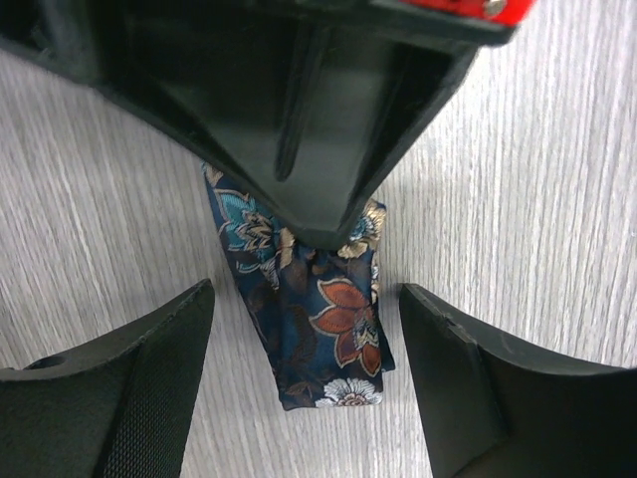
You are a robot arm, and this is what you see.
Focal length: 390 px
Operator: Give the depth of the spot at pixel 433,452 relative to the camera.
Robot: 0.112 meters.
Operator: Which is further into the scene, the spot at pixel 591,16 or the spot at pixel 512,26?
Robot: The spot at pixel 591,16.
Operator: Of the two, the spot at pixel 244,294 and the spot at pixel 286,31, which one is farther back?
Robot: The spot at pixel 244,294.
